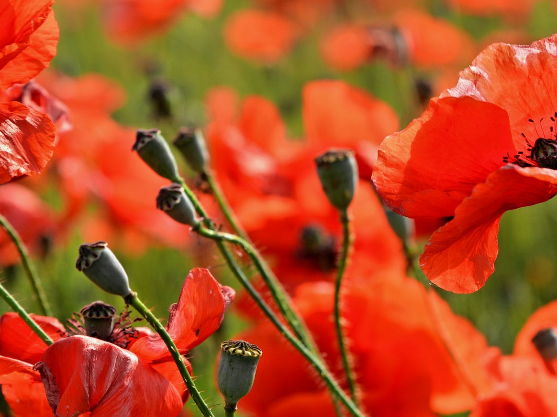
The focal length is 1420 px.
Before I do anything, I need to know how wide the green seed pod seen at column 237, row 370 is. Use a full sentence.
In reality, the green seed pod seen at column 237, row 370 is 0.9 centimetres wide.

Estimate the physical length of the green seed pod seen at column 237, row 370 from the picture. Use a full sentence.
The physical length of the green seed pod seen at column 237, row 370 comes to roughly 1.6 centimetres.

